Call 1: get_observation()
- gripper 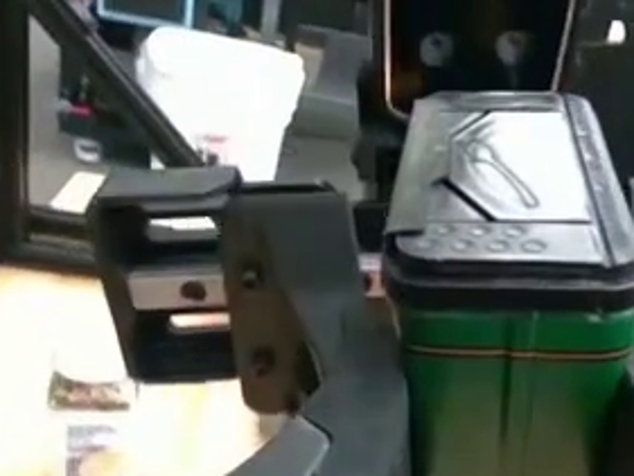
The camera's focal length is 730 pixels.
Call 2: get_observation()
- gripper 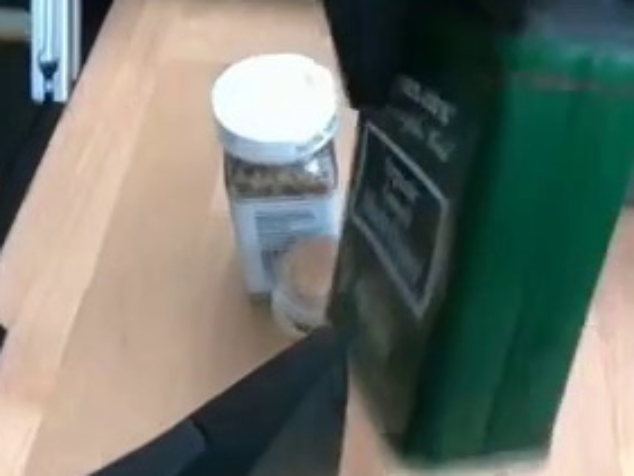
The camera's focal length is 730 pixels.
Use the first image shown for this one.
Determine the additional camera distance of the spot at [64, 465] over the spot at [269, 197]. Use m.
About 0.229 m
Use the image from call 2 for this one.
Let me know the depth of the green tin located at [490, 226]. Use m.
About 0.100 m
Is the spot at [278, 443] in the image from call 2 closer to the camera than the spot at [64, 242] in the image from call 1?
Yes
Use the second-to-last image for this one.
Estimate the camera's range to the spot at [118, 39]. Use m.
About 2.513 m
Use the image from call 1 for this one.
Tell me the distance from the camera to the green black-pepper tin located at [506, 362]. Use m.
About 0.082 m
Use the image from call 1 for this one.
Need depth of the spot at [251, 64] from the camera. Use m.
About 2.139 m
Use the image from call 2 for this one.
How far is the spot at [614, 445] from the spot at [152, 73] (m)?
About 0.316 m
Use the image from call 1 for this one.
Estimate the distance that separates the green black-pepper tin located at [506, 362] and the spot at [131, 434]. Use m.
About 0.338 m
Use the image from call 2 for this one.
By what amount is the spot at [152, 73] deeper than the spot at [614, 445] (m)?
About 0.146 m
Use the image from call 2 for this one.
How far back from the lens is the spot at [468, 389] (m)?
About 0.112 m
